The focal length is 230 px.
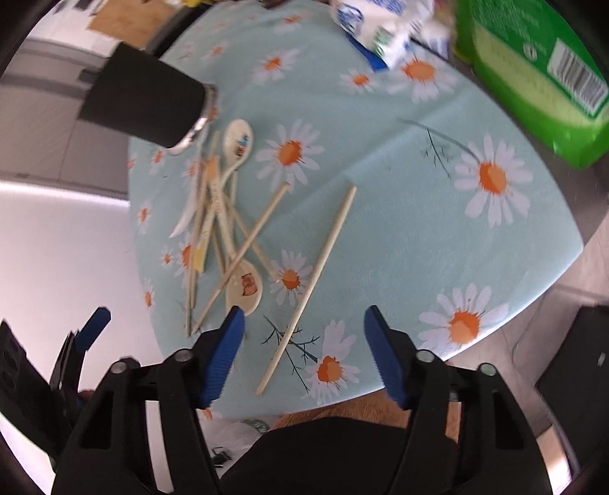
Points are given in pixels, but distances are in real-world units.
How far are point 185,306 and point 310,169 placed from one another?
0.667ft

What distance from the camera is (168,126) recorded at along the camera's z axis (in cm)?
22.1

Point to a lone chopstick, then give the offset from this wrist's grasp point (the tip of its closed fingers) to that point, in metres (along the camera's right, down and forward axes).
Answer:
(316,274), offset (0.009, -0.021, 0.036)

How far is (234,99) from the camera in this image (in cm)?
22.4

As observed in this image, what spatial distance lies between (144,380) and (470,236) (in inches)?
7.20

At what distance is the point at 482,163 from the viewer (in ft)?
0.367

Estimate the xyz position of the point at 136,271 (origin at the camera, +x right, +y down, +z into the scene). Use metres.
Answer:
(-1.124, 0.127, 1.290)

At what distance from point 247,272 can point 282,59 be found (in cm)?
23.3

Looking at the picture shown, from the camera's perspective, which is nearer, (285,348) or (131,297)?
(285,348)

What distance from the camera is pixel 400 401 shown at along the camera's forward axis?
0.204 feet

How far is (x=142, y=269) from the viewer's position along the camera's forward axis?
0.307 meters

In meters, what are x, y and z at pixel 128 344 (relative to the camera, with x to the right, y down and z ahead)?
(-1.017, 0.541, 1.013)

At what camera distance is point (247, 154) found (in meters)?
0.200

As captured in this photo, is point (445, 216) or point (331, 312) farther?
point (331, 312)

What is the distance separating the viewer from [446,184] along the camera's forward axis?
0.126 meters

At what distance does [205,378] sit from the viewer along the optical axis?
0.221 feet

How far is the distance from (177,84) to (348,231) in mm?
262

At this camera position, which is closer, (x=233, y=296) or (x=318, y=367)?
(x=318, y=367)
